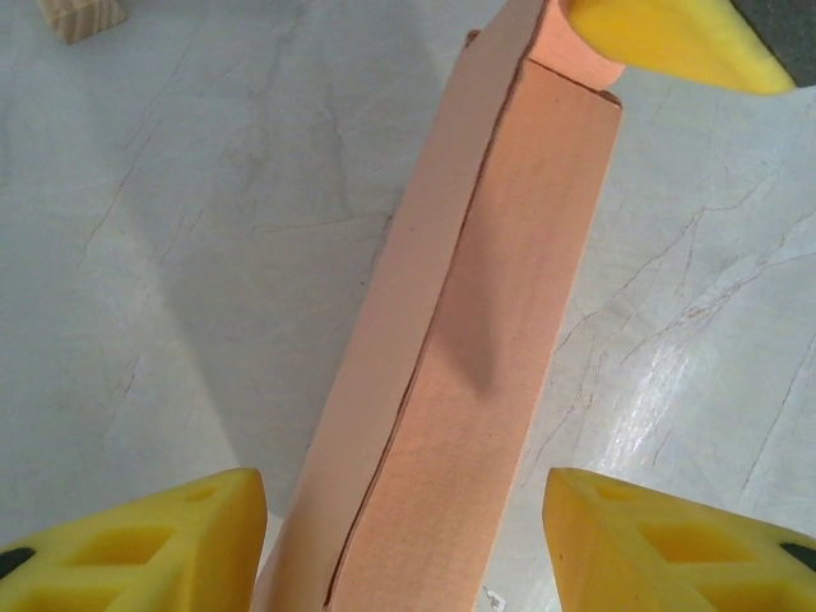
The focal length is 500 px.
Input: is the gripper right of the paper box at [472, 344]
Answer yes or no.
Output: no
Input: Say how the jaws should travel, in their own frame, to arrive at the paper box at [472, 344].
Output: 0.5 inches to the right, 0.8 inches up, 0.8 inches forward
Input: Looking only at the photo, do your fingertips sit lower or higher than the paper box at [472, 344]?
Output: lower
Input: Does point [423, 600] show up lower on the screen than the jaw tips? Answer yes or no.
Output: yes
